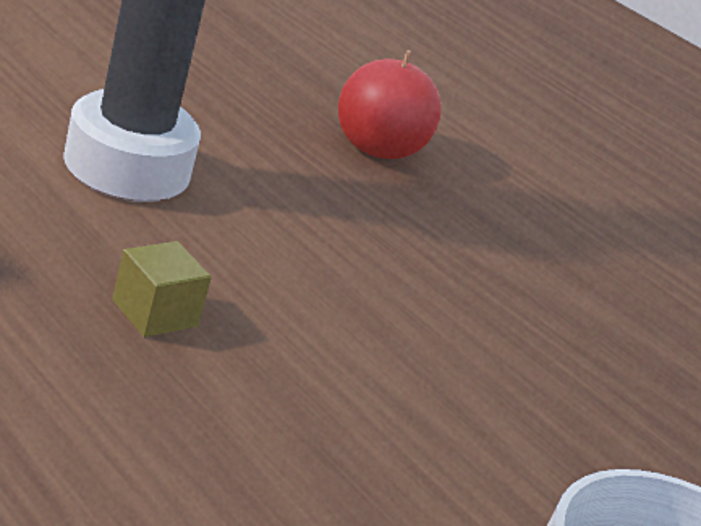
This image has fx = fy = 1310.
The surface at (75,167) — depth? 68.5 centimetres.
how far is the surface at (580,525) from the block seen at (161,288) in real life 21.0 centimetres.
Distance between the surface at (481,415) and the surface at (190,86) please 32.0 centimetres.
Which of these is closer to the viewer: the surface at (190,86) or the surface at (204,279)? The surface at (204,279).
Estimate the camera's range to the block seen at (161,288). 58.0 centimetres.
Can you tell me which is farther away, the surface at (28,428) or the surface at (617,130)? The surface at (617,130).
